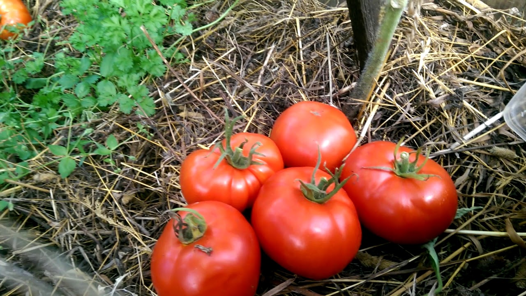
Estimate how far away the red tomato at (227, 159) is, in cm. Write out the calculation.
Edges: (251, 132), (190, 203)
Real size ≈ 7.2 cm
Size in pixels = √((251 - 190)² + (203 - 132)²) = 94 px
Focal length ≈ 350 px
Distance from the camera = focal length · real size / size in pixels = 350 · 7.2 / 94 = 26.8 cm
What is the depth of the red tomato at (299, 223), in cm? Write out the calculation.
Edges: (306, 166), (306, 277)
Real size ≈ 7.6 cm
Size in pixels = 277 - 166 = 111 px
Distance from the camera = focal length · real size / size in pixels = 350 · 7.6 / 111 = 24.0 cm
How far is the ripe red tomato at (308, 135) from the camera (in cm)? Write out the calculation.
Edges: (270, 136), (356, 136)
Real size ≈ 7.3 cm
Size in pixels = 356 - 270 = 86 px
Distance from the camera = focal length · real size / size in pixels = 350 · 7.3 / 86 = 29.7 cm
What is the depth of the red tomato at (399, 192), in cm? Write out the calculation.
Edges: (344, 189), (456, 189)
Real size ≈ 8.3 cm
Size in pixels = 456 - 344 = 112 px
Distance from the camera = focal length · real size / size in pixels = 350 · 8.3 / 112 = 25.9 cm
